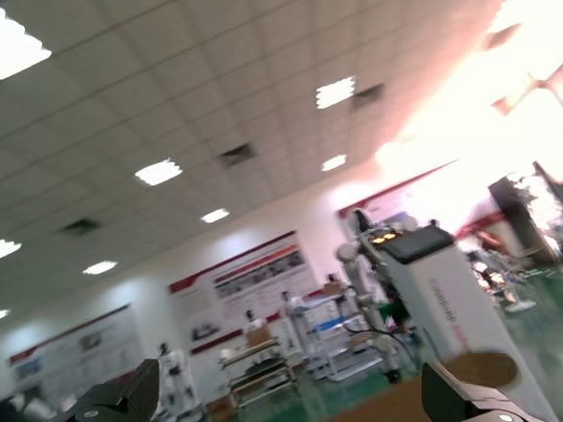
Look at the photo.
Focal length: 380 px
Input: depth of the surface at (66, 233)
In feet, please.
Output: 13.0 ft
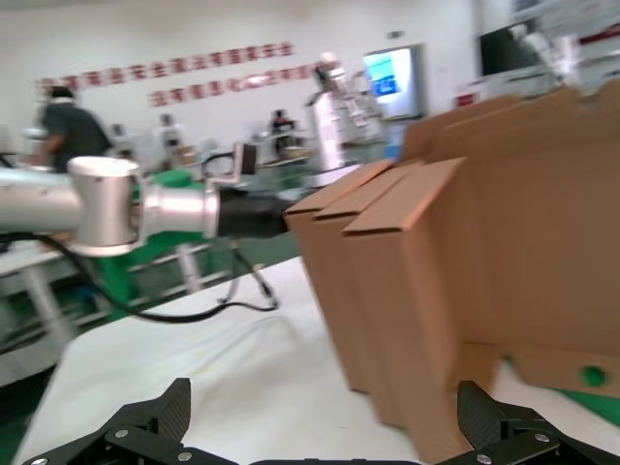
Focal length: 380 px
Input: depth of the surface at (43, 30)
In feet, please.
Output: 12.1 ft
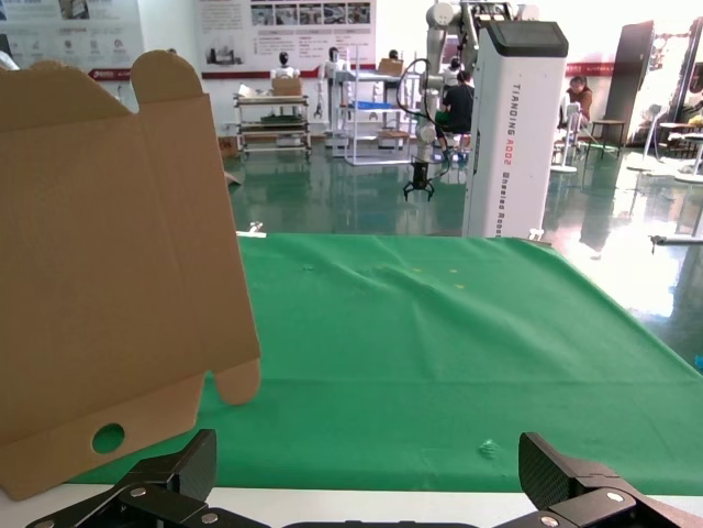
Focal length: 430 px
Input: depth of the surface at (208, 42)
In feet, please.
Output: 14.8 ft
